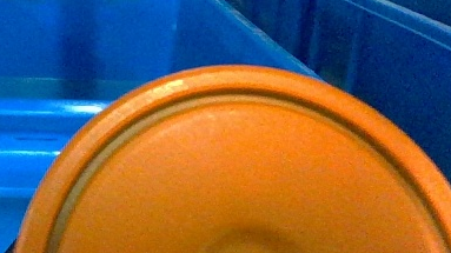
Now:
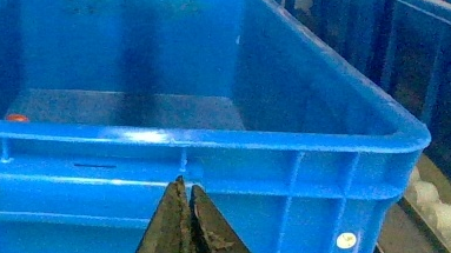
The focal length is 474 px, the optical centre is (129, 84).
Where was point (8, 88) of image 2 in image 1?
out of view
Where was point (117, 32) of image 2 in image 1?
[56, 18]
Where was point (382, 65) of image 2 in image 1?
[307, 50]
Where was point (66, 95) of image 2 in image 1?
[5, 82]
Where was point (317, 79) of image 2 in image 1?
[249, 59]
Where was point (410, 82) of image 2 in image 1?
[333, 66]
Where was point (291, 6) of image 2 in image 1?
out of view
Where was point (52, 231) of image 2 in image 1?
out of view
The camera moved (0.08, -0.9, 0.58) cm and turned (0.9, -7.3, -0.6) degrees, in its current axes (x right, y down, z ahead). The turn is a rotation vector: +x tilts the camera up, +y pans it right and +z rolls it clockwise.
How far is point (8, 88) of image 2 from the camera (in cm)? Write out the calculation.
Same point in image 1: out of view, so can't triangulate
Depth by eye ≈ 59.7 cm
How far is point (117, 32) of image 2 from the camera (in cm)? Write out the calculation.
Same point in image 1: (56, 18)
Lens distortion: small
With the camera's turn undone = (56, 18) rotated by (-0.9, 7.3, 0.6) degrees = (118, 26)
Parallax in y = 26 - 32 = -6 px, too small to triangulate
Depth by eye ≈ 63.1 cm
